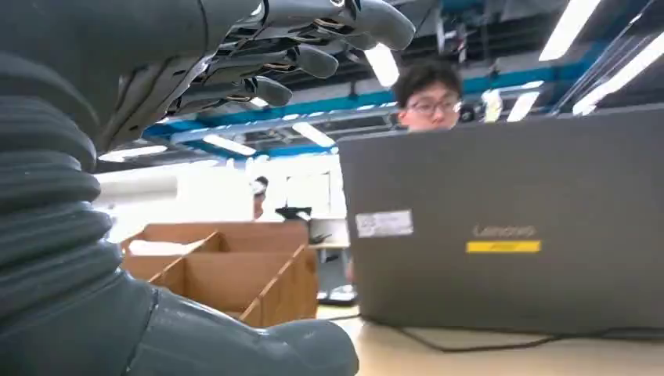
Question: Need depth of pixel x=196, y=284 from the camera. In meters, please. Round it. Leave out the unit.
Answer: 0.27

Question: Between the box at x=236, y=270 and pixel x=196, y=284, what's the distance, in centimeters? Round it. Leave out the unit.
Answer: 4

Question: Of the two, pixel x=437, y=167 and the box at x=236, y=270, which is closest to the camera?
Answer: box at x=236, y=270

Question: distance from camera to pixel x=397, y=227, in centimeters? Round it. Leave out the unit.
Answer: 38

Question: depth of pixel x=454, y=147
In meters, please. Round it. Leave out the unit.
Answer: 0.34

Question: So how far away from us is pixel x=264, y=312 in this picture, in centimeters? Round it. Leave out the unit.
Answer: 20

